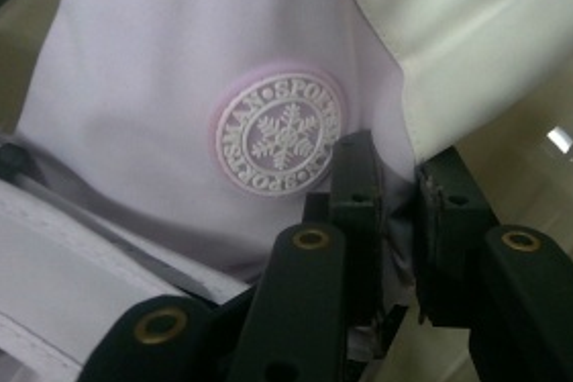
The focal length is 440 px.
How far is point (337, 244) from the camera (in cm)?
6.4
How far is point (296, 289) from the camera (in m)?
0.056
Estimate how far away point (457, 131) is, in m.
0.084
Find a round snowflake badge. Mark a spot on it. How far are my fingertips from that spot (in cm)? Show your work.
Where the fingertips would meet: at (381, 176), depth ≈ 11.2 cm
Round snowflake badge: at (278, 125), depth ≈ 8.0 cm
Ahead = object depth - fingertip depth = 8.0 - 11.2 = -3.2 cm
Right of the fingertips ≈ -2.1 cm
Down from the fingertips ≈ -1.1 cm
Total distance = √(ahead² + right² + down²) = √((-3.2)² + (-2.1)² + (-1.1)²) = 4.0 cm
